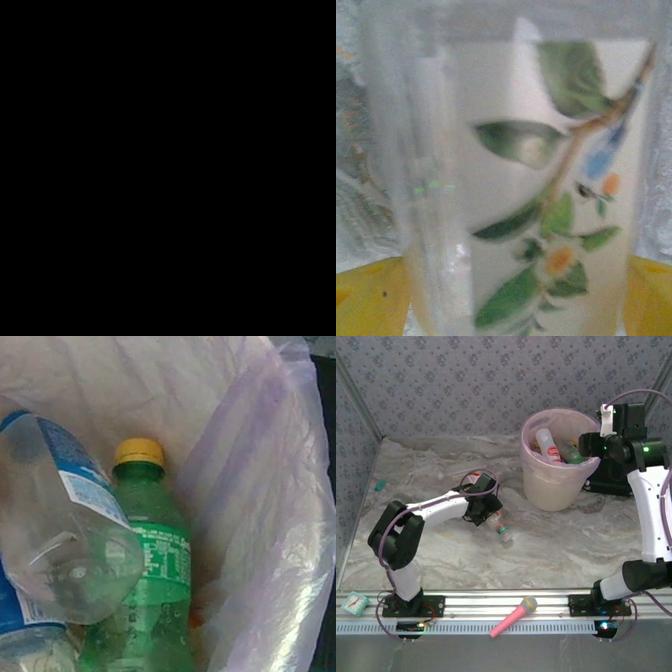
Does the gap between the lens and the surface at (54, 409) exceed 0.2 m? Answer yes or no. yes
Measure the straight-line distance from the surface at (25, 612) to the surface at (88, 429). 0.151 m
Guess how far the surface at (112, 449) is from the lens. 0.358 m
What's the straight distance from the surface at (54, 409) over to the surface at (112, 449)? 0.047 m
How far does the camera sit from the surface at (25, 612)? 0.253 m
is the camera less than 0.5 m away from the surface at (108, 660)
Answer yes or no. yes
Which sits closer to the camera, the surface at (5, 563) or the surface at (88, 429), in this frame? the surface at (5, 563)
